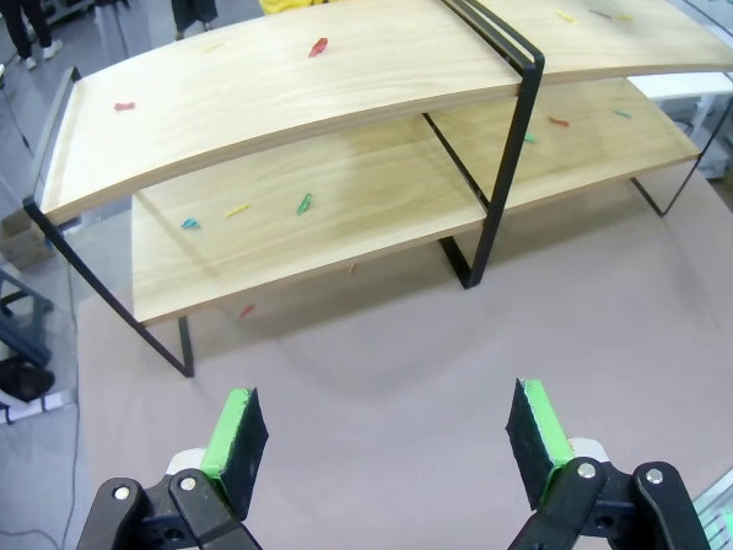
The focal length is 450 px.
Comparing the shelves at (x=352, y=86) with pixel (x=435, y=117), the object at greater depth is pixel (x=435, y=117).
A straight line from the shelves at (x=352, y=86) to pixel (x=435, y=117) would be 28 centimeters long.
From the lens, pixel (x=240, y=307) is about 61 centimeters away.
